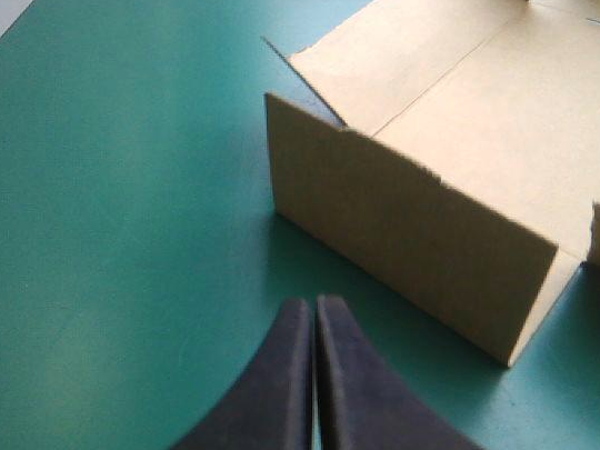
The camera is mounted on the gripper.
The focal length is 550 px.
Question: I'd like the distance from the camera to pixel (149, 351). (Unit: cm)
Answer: Estimated at 31.1 cm.

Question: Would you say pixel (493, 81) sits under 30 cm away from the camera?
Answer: no

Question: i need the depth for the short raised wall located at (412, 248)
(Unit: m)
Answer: 0.305 m, roughly.

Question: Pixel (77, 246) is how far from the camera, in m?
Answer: About 0.366 m from the camera.

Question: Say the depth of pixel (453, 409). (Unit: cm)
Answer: I'd estimate 28.7 cm.

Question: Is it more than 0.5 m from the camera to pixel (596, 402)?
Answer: no

